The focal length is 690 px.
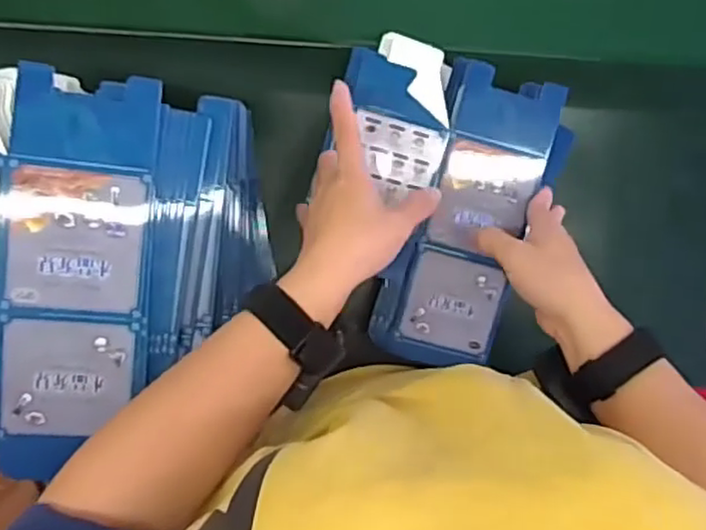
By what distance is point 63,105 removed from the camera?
421 millimetres

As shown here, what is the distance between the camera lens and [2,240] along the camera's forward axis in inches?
16.63

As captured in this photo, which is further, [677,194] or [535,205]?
[677,194]

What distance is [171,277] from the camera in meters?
0.450

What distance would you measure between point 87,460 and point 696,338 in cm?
52.6

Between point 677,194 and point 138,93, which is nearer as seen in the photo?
point 138,93

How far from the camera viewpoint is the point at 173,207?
44.3cm

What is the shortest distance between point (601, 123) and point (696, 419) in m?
0.307

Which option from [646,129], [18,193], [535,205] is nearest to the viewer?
[18,193]

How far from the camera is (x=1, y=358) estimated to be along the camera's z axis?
43.1 cm

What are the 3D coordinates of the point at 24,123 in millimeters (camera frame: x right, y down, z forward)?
(-190, -82, 420)

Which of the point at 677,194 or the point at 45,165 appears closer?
the point at 45,165

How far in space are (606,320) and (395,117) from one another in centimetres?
22.2

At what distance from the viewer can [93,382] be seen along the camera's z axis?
44.0 cm

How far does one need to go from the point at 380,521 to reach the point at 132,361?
23.7 cm

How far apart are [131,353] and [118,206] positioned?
0.299 ft

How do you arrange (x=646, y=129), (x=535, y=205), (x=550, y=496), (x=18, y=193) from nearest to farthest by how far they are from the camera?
(x=550, y=496)
(x=18, y=193)
(x=535, y=205)
(x=646, y=129)

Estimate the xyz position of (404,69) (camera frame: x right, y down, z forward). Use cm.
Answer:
(4.0, -14.9, 52.3)

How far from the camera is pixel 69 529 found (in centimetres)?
33.7

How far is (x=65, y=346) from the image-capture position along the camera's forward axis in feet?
1.418

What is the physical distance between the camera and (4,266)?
424 mm

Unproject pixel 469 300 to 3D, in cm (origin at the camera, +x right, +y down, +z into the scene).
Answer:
(9.4, 2.9, 54.4)

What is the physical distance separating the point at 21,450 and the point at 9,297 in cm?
9.7
